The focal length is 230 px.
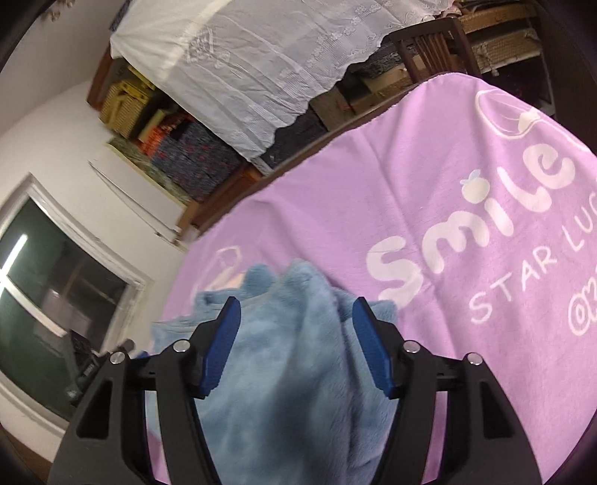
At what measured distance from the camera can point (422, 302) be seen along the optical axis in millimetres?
148

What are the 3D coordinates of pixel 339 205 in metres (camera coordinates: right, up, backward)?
(0.057, 0.053, -0.293)

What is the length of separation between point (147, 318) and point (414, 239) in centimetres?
138.5

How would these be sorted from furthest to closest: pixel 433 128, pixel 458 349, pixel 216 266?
pixel 216 266 > pixel 433 128 > pixel 458 349

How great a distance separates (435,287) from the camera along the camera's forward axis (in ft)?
0.485

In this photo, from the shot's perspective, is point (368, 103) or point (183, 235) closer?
point (368, 103)

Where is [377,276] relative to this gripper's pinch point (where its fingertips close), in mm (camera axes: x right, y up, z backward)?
(70, 10, -62)

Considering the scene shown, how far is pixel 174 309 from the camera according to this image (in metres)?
0.500

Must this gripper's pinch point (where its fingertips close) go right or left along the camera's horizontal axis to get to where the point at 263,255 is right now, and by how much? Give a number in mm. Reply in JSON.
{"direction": "left", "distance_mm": 50}

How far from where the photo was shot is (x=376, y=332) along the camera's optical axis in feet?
0.277

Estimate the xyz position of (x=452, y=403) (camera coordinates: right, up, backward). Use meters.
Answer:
(0.054, -0.055, -0.052)

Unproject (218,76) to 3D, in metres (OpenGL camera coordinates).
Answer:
(-0.336, 0.736, -0.756)

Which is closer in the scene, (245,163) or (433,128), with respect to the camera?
(433,128)

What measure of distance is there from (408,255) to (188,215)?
1.568 meters

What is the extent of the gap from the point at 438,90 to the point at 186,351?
18.63 inches

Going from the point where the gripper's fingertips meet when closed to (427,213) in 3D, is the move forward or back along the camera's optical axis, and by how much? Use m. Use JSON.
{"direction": "forward", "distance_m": 0.062}

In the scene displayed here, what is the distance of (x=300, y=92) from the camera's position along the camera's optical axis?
0.818 metres

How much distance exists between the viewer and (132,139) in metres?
1.223

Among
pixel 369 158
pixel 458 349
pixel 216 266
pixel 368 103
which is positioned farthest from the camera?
pixel 368 103

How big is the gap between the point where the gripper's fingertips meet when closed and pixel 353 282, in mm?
91

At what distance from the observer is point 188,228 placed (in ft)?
4.925

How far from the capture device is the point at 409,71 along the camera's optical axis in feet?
1.997

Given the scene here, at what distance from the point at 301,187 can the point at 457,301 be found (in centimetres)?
31.9

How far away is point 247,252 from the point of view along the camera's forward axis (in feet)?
1.280

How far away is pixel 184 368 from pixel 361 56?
106.0 centimetres

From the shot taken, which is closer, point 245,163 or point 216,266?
point 216,266
